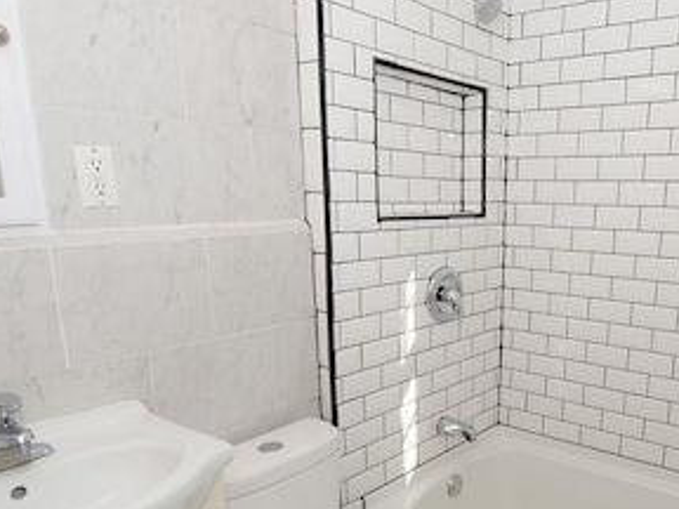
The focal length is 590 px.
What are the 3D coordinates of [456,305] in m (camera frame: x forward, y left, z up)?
(2.02, -0.42, -0.18)

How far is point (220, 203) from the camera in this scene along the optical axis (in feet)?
5.33

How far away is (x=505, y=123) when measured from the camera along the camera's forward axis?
7.43 feet

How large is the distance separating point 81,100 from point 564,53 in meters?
1.52

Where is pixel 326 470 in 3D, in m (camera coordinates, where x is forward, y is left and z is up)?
(1.57, 0.02, -0.59)

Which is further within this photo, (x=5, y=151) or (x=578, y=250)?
(x=578, y=250)

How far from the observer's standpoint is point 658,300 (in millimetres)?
1838

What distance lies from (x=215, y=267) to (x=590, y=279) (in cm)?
129

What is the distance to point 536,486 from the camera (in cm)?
210

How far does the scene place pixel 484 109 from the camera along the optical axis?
7.17ft

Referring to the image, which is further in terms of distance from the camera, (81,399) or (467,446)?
(467,446)

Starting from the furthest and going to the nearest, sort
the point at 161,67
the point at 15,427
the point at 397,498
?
1. the point at 397,498
2. the point at 161,67
3. the point at 15,427

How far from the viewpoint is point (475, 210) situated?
7.25 ft

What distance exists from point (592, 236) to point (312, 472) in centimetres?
128

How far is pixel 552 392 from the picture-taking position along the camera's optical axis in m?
2.17

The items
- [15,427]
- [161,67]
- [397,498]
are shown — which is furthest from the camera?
[397,498]

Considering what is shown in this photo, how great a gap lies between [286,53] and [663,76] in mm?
1169

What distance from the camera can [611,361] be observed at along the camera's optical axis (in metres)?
1.98

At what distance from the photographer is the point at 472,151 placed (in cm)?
221

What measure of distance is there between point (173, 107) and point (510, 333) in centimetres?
145

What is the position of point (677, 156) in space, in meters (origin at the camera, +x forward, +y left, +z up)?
(1.78, -1.11, 0.32)

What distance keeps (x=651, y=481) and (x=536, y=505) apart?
0.48m
